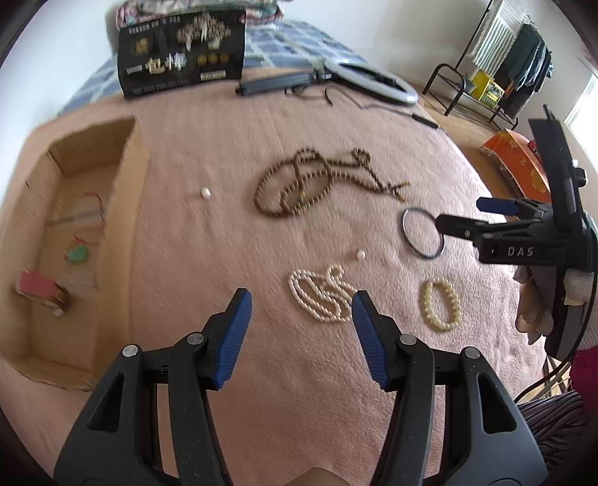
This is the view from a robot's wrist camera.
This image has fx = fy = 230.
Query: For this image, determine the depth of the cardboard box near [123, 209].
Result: roughly 151 millimeters
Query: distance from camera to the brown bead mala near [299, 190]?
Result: roughly 242 millimeters
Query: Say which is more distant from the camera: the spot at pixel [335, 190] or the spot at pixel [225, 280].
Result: the spot at pixel [335, 190]
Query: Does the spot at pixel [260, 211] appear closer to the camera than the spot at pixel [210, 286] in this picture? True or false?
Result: false
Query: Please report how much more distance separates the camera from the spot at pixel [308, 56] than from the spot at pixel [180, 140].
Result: roughly 282 millimeters
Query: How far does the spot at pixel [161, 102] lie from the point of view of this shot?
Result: roughly 287 millimeters
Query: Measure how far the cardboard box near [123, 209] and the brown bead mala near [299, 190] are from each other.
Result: roughly 175 millimeters
